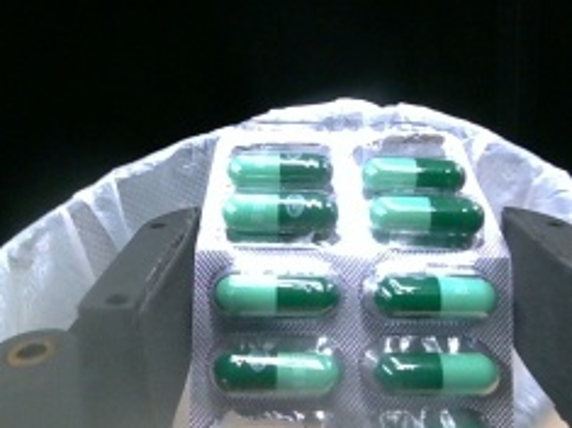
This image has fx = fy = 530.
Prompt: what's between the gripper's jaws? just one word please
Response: capsules

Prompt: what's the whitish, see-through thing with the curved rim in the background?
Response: a bin or basket with a plastic liner

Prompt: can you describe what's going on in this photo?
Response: a dark gripper has its jaws on either side of a silver blister pack filled with two-tone green capsules. behind it is a round, whitish container that looks lined with thin plastic, and the background beyond is black.

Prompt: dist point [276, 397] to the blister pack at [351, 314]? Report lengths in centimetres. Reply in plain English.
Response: The distance separating point [276, 397] and the blister pack at [351, 314] is roughly 1.7 centimeters.

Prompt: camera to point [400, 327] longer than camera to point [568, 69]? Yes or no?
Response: no

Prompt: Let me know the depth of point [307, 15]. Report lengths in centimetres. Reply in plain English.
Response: The depth of point [307, 15] is 84.0 centimeters.

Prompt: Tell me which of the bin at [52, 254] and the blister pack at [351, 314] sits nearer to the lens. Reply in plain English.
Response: Weighing the bin at [52, 254] against the blister pack at [351, 314] for camera distance, the nearer is the blister pack.

